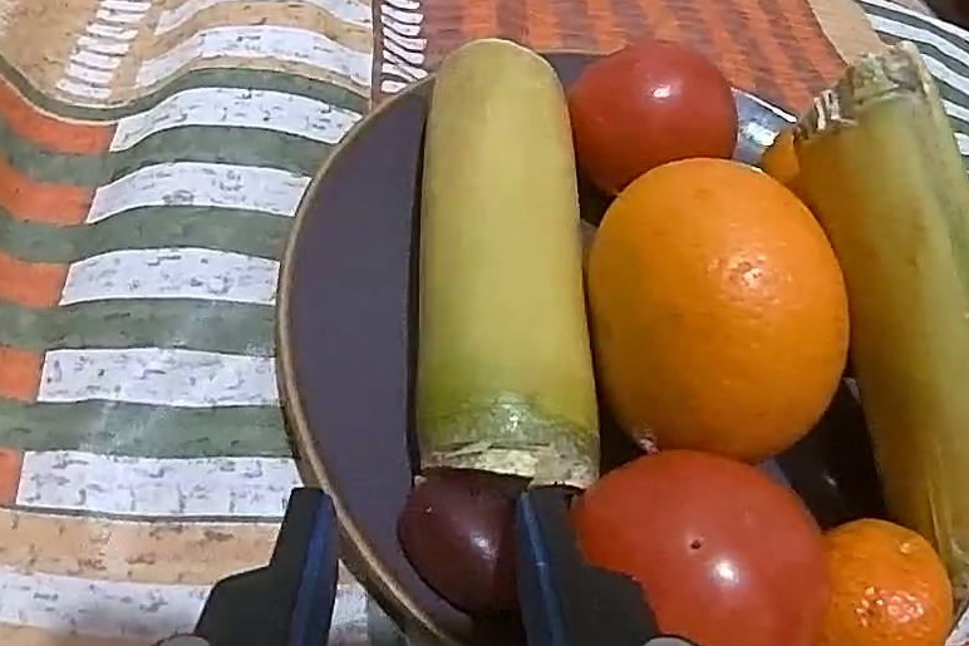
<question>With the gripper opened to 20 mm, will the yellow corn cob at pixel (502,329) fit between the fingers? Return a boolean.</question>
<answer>false</answer>
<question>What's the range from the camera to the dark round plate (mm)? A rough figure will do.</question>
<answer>168</answer>
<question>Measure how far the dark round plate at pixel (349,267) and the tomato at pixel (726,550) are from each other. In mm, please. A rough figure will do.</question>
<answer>98</answer>
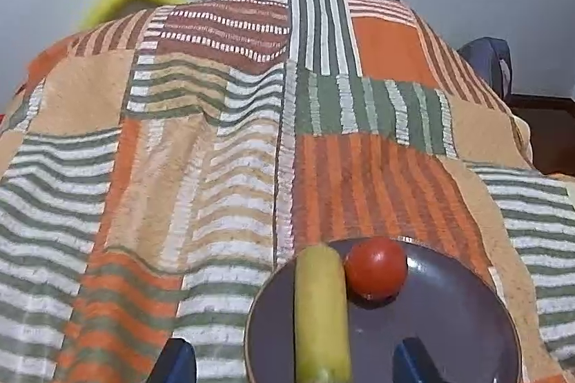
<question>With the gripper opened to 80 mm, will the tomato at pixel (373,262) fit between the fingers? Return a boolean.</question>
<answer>true</answer>
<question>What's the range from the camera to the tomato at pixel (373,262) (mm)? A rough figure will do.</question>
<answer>297</answer>
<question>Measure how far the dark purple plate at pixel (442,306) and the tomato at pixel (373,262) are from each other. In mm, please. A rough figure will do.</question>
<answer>69</answer>
